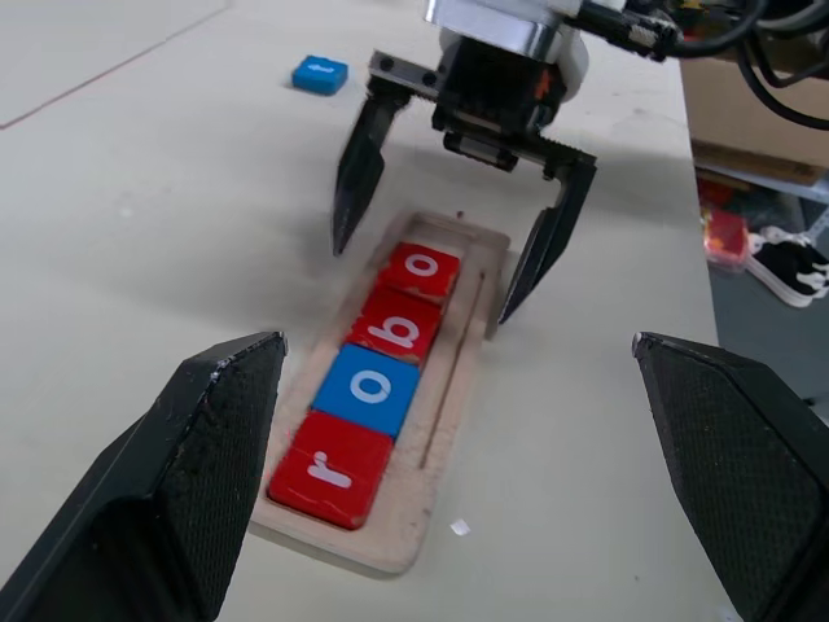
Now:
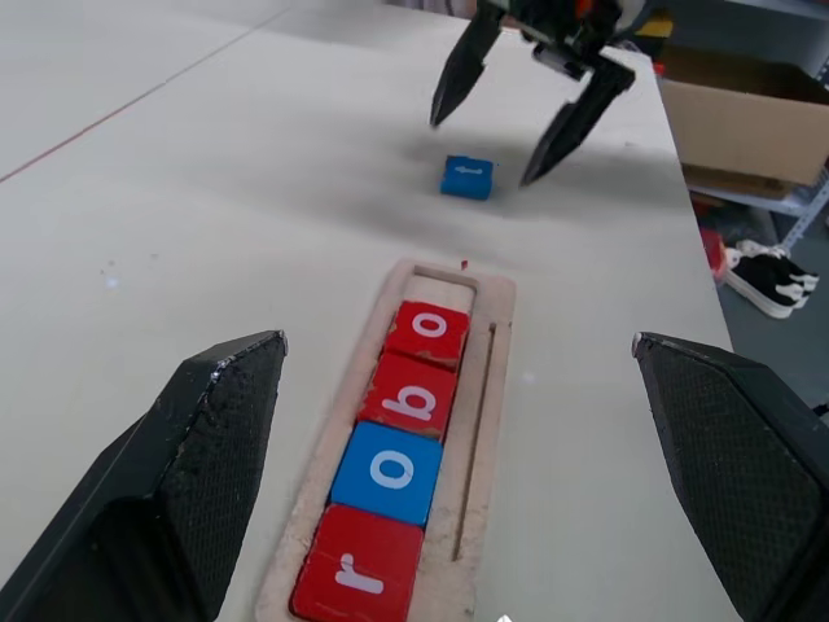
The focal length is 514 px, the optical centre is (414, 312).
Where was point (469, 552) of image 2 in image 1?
[434, 463]
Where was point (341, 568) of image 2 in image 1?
[314, 463]
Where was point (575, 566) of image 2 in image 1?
[532, 485]
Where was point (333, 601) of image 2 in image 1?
[304, 490]
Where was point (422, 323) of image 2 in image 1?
[415, 263]
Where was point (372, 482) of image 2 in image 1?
[351, 396]
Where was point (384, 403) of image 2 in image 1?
[369, 330]
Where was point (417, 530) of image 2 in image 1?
[388, 439]
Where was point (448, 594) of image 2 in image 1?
[411, 496]
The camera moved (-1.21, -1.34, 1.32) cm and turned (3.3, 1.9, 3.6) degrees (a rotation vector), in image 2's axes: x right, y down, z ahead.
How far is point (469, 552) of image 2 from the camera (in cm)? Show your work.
Match in image 1: (434, 463)
Lens distortion: small
Corrected for the turn = (434, 463) rotated by (-3.3, -1.9, -3.6) degrees = (428, 494)
Shift in y = 494 - 552 = -58 px
Pixels from centre = 494 - 312 = 182 px
Depth = (focal length * move down - pixels from centre * move ahead) / shift = (514 * (-1.34) - 182 * 1.32) / (-58) = (-688.76 - 240.24) / (-58) = -929 / (-58) = 16.0 cm
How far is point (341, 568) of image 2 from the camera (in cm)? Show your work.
Match in image 1: (314, 463)
Lens distortion: small
Corrected for the turn = (314, 463) rotated by (-3.3, -1.9, -3.6) degrees = (305, 504)
Shift in y = 504 - 568 = -64 px
Pixels from centre = 504 - 312 = 192 px
Depth = (focal length * move down - pixels from centre * move ahead) / shift = (514 * (-1.34) - 192 * 1.32) / (-64) = (-688.76 - 253.44) / (-64) = -942.2 / (-64) = 14.7 cm
